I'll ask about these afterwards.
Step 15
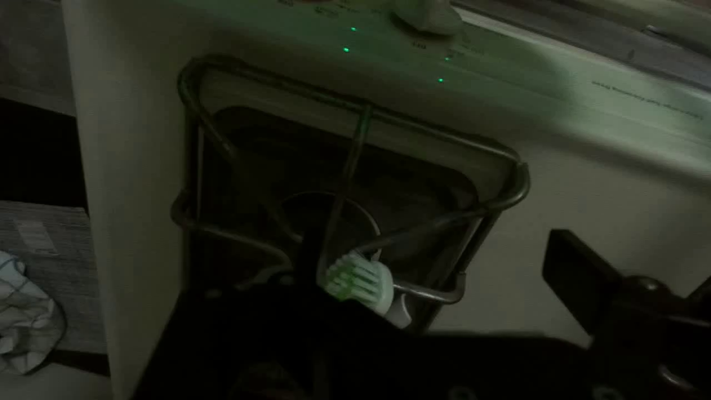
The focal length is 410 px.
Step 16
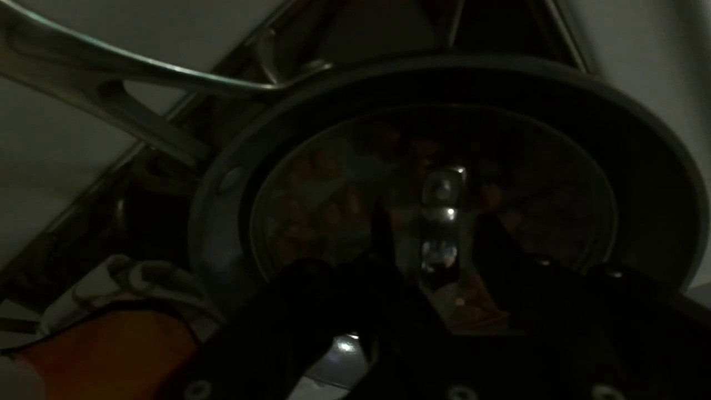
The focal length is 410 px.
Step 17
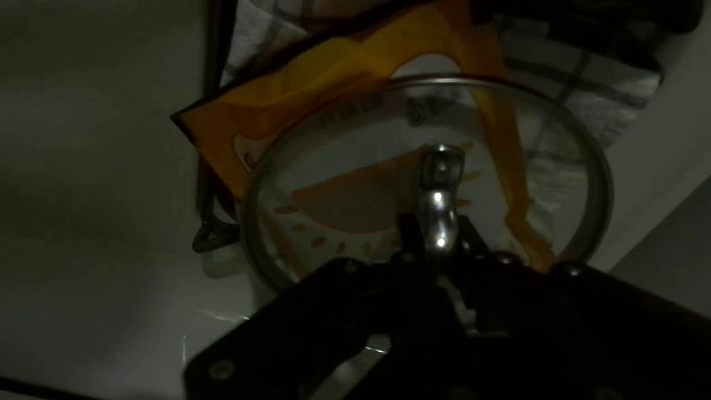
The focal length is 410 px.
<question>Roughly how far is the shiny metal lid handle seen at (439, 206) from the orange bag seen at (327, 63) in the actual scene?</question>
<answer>6.9 cm.</answer>
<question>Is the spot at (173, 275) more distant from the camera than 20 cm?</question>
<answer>Yes.</answer>
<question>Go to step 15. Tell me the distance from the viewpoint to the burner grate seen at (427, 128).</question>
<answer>24.2 cm.</answer>
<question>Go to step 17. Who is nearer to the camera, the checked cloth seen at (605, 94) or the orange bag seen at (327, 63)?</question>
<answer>The orange bag.</answer>
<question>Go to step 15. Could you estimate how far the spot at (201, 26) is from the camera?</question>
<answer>22.7 cm.</answer>
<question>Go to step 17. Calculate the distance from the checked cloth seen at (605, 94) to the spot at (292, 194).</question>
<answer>14.2 cm.</answer>
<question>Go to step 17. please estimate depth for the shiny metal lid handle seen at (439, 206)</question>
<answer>16.0 cm.</answer>
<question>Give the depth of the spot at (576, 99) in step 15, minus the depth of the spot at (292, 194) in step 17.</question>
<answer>6.9 cm.</answer>
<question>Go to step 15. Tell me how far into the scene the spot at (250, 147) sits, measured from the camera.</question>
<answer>25.8 cm.</answer>
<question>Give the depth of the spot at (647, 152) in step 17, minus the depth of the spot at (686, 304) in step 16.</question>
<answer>12.3 cm.</answer>
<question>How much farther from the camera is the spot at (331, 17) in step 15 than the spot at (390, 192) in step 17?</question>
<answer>5.7 cm.</answer>
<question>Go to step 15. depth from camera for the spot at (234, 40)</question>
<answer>23.0 cm.</answer>
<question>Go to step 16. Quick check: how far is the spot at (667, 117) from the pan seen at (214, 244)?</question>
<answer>22.1 cm.</answer>
